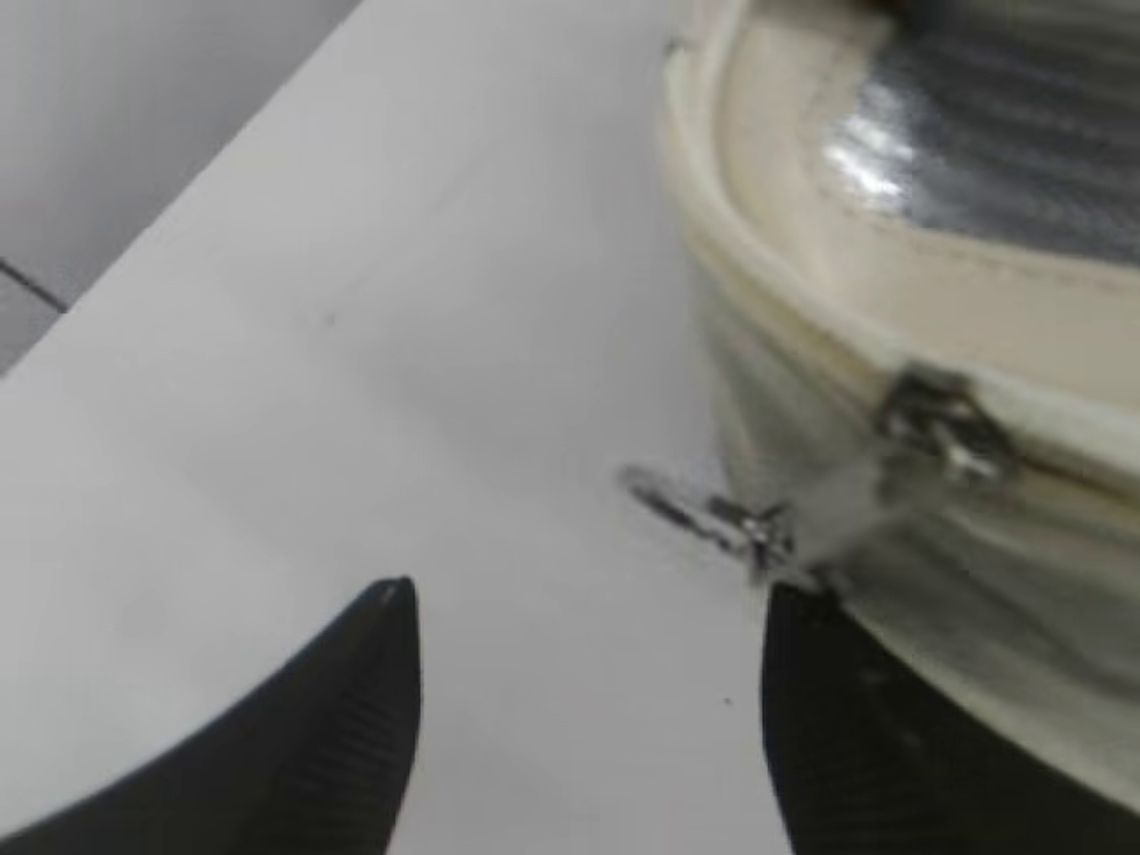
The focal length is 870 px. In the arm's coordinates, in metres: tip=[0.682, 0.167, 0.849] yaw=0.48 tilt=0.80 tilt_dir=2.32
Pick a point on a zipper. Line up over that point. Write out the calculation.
Zipper: at (964, 433)
Spot straight below the gripper: (692, 704)
Gap right in the image ≈ 0.045 m
Gap up in the image ≈ 0.015 m
Image right, in the arm's axes = (cos(yaw), sin(yaw)) = (cos(0.48), sin(0.48)) = (0.887, 0.462)
Image up, in the arm's axes = (-sin(yaw), cos(yaw)) = (-0.462, 0.887)
Move = gap right · image right + gap up · image up = 0.045 · (0.887, 0.462) + 0.015 · (-0.462, 0.887) = (0.033, 0.034) m
New position = tip + move = (0.682, 0.167) + (0.033, 0.034) = (0.715, 0.201) m
Distance to move = √(0.033² + 0.034²) = 0.047 m
Lined up before moving (within 0.02 m)? 0.047 ≥ 0.02, so no
